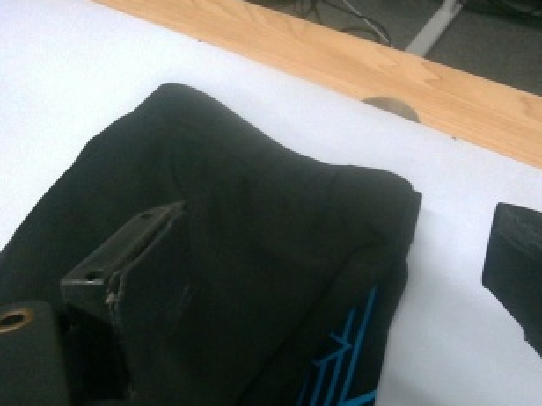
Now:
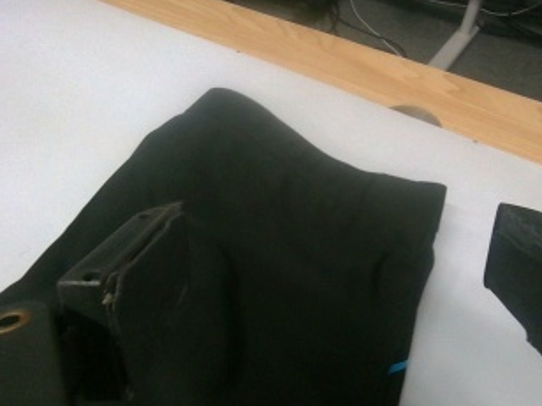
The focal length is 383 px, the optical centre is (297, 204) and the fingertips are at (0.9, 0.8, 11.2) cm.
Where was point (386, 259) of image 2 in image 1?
[356, 254]
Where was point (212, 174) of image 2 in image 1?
[164, 179]
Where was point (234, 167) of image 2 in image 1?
[188, 168]
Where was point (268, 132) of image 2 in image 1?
[224, 129]
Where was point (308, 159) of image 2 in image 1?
[269, 155]
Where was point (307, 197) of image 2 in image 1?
[268, 196]
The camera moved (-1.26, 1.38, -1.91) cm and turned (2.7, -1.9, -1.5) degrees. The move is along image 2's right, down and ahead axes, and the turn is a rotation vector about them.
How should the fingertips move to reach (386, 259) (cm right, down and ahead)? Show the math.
Same point in image 1: (356, 254)
Lens distortion: small
With the camera's turn undone = (356, 254) rotated by (-2.7, 1.9, 1.5) degrees = (368, 275)
Parallax in x = 368 - 386 = -18 px
Pixels from centre = 368 - 297 = 71 px
Depth = (focal length · move right - pixels from centre · move ahead) / parallax = (383 · (-1.26) - 71 · (-1.91)) / (-18) = (-482.58 - (-135.61)) / (-18) = -346.97 / (-18) = 19.3 cm
Right of the camera = (x - centre x) · depth / focal length = (386 - 297) · 19.3 / 383 = 4.5 cm
Down from the camera = (y - centre y) · depth / focal length = (259 - 204) · 19.3 / 383 = 2.8 cm
Offset = (right, down, depth) - fingertips = (4.5, 2.8, 19.3) - (0.9, 0.8, 11.2) = (3.6, 2.0, 8.1) cm
Between the fingers? no
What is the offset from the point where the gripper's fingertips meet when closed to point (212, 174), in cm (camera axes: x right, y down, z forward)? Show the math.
Same point in image 1: (164, 179)
Lens distortion: small
With the camera's turn undone = (164, 179) rotated by (-2.7, 1.9, 1.5) degrees = (179, 194)
Parallax in x = 179 - 212 = -33 px
Pixels from centre = 179 - 297 = -118 px
Depth = (focal length · move right - pixels from centre · move ahead) / parallax = (383 · (-1.26) - (-118) · (-1.91)) / (-33) = (-482.58 - 225.38) / (-33) = -707.96 / (-33) = 21.5 cm
Right of the camera = (x - centre x) · depth / focal length = (212 - 297) · 21.5 / 383 = -4.8 cm
Down from the camera = (y - centre y) · depth / focal length = (174 - 204) · 21.5 / 383 = -1.7 cm
Offset = (right, down, depth) - fingertips = (-4.8, -1.7, 21.5) - (0.9, 0.8, 11.2) = (-5.7, -2.5, 10.3) cm
Between the fingers? no
